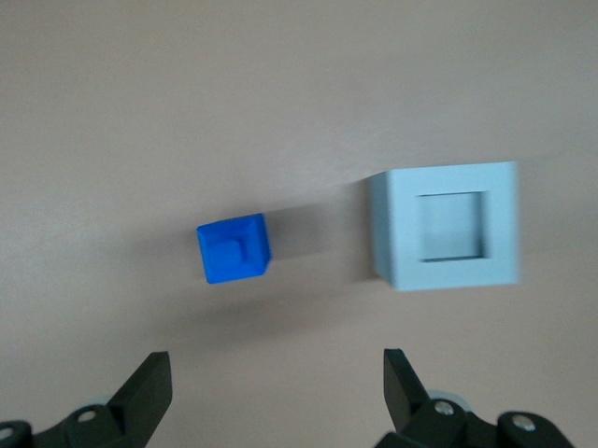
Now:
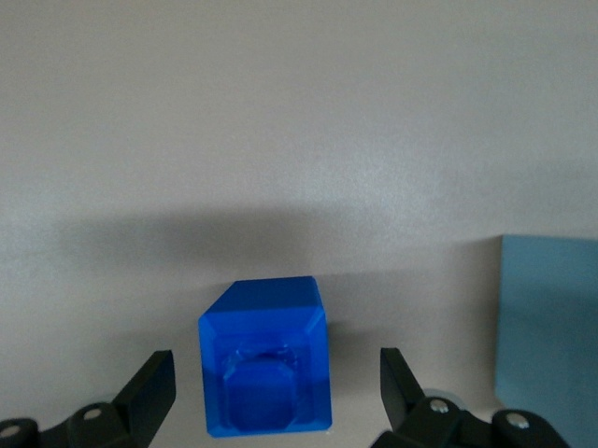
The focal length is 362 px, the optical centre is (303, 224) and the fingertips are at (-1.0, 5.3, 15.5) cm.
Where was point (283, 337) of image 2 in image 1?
[235, 231]
